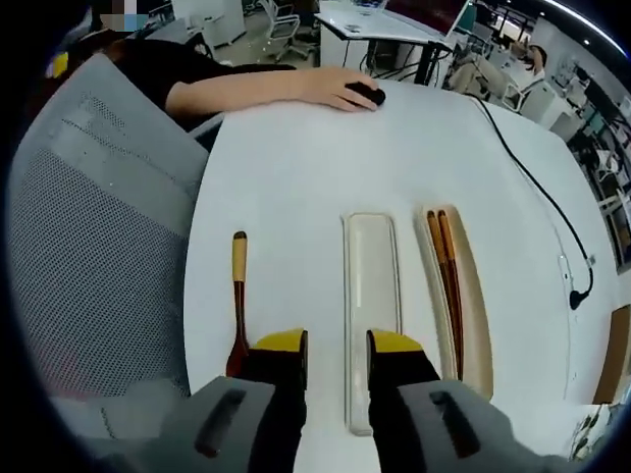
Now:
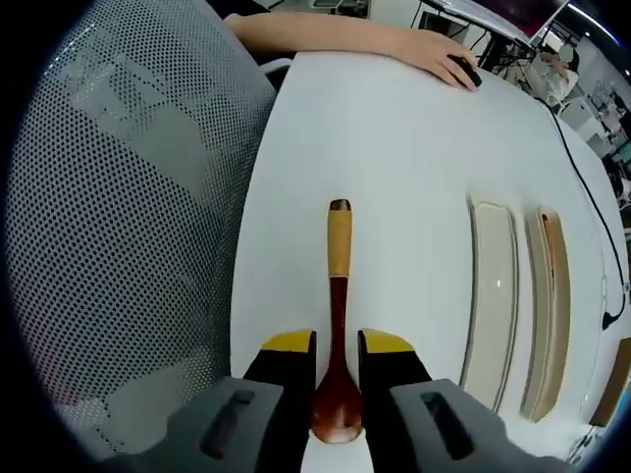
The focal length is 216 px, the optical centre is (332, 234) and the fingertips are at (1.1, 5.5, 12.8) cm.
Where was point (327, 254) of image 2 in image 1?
[232, 268]
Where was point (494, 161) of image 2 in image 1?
[380, 174]
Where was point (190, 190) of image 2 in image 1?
[162, 226]
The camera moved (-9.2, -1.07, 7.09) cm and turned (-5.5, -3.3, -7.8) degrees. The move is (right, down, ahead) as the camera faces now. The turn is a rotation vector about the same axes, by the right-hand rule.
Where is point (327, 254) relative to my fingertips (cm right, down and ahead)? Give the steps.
In image 1: (232, 268)
Lens distortion: too large to triangulate
Depth ≈ 14.2 cm
Right of the camera = (x − centre x) × depth ÷ focal length = (327 − 332) × 14.2 ÷ 216 = -0.3 cm
Down from the camera = (y − centre y) × depth ÷ focal length = (254 − 234) × 14.2 ÷ 216 = 1.3 cm
From the fingertips = (right, down, depth) − fingertips = (-0.3, 1.3, 14.2) − (1.1, 5.5, 12.8) = (-1.4, -4.2, 1.4) cm
Would the fingertips close on that exact spot? no
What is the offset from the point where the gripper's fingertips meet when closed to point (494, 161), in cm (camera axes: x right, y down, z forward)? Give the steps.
In image 1: (380, 174)
Lens distortion: too large to triangulate
Depth ≈ 17.9 cm
Right of the camera ≈ 17.9 cm
Down from the camera ≈ -8.1 cm
From the fingertips = (right, down, depth) − fingertips = (17.9, -8.1, 17.9) − (1.1, 5.5, 12.8) = (16.8, -13.6, 5.1) cm
Would the fingertips close on that exact spot? no
